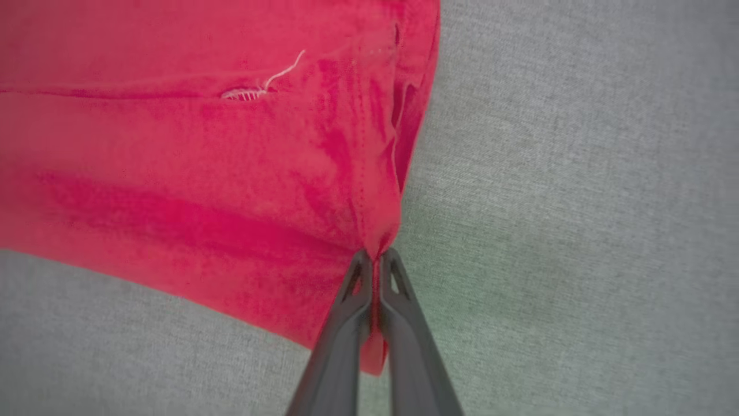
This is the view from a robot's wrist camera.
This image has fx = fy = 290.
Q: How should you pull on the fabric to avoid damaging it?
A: Gently and slowly, without jerking
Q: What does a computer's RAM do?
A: Temporarily holds data in use
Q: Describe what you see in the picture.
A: My gripper's two fingers are at the edge of a folded red cloth with a small patch of pale stitching, which lies on a grey woven-looking surface.
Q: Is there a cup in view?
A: No, I don't see a cup.
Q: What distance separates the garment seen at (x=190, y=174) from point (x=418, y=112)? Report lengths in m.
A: 0.111 metres.
